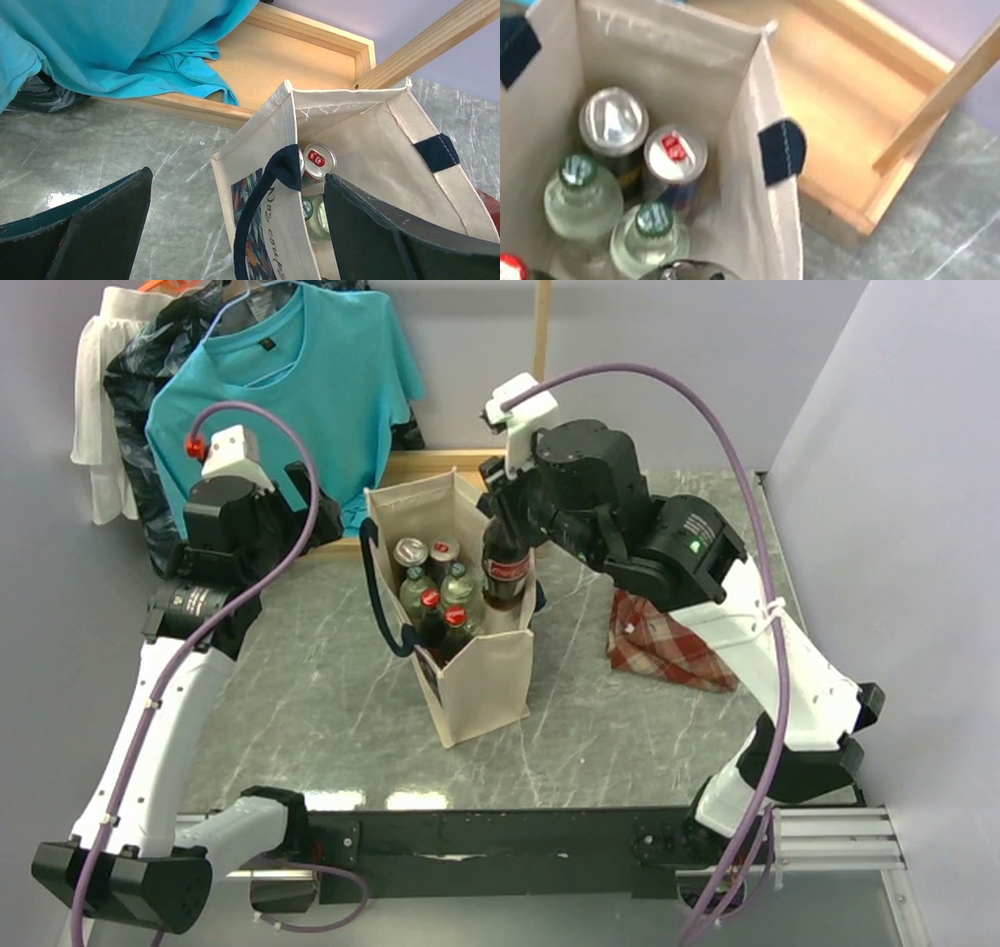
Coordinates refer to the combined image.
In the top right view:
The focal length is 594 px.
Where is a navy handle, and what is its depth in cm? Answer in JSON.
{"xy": [781, 149], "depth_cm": 35.8}
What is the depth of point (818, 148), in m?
0.648
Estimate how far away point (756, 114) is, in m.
0.382
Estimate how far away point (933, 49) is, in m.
0.656
